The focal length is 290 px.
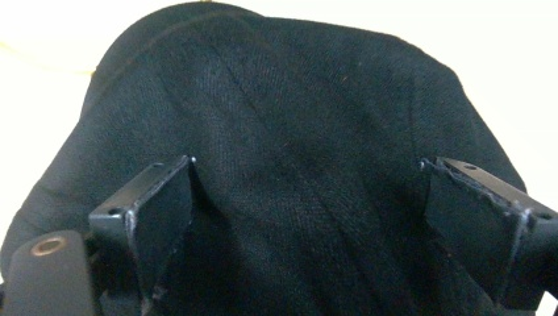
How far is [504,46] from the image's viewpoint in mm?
221

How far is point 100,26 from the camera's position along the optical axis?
184mm

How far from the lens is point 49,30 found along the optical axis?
18.0 cm

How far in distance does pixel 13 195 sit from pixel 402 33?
11.02 inches

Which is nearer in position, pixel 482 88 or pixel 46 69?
pixel 46 69

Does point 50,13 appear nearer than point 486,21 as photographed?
Yes

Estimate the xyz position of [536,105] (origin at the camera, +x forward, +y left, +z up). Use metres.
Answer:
(0.220, -0.199, 0.040)

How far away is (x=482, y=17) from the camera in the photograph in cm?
22.1

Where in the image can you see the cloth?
(296, 132)

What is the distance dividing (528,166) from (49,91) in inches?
13.32

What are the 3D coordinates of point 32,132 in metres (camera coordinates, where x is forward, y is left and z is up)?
(0.175, 0.152, 0.016)

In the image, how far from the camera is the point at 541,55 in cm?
22.4

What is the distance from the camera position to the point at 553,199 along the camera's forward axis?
0.705 ft

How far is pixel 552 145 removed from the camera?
0.716 ft

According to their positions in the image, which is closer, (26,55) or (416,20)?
(26,55)

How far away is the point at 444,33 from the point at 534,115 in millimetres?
95

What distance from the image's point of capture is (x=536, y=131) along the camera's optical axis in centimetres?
21.8

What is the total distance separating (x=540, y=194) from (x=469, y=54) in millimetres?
118
